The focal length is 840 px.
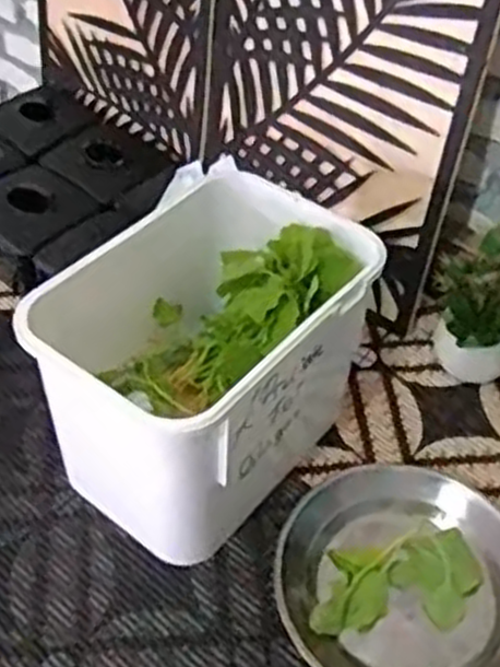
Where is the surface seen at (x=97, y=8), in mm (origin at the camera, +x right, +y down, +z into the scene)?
(-186, -397, 992)

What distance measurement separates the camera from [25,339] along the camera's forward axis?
645 millimetres

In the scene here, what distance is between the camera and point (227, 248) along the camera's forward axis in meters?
0.772

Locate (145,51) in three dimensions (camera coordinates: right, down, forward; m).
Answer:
(-0.121, -0.326, 0.946)

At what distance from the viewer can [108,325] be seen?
795 mm

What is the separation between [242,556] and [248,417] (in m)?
0.157

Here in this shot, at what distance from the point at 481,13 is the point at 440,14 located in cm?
4.1

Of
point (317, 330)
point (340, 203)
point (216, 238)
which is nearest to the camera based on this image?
point (317, 330)

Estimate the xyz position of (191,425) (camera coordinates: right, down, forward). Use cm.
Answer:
(-4.1, 6.2, 59.0)

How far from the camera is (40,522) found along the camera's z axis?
75.3cm

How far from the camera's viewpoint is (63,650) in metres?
0.679

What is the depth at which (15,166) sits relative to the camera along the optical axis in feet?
3.192

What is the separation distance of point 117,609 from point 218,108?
1.732ft

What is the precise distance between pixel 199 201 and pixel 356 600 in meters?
0.362

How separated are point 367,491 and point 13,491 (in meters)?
0.317

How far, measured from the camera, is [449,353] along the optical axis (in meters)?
0.871

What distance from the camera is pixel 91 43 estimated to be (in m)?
1.011

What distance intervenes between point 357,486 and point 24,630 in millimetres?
296

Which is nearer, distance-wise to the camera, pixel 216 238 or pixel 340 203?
pixel 216 238

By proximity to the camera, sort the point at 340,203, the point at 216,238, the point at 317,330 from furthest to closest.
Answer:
the point at 340,203
the point at 216,238
the point at 317,330

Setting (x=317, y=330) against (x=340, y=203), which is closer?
(x=317, y=330)

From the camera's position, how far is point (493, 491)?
0.787m

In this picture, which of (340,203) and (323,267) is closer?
(323,267)
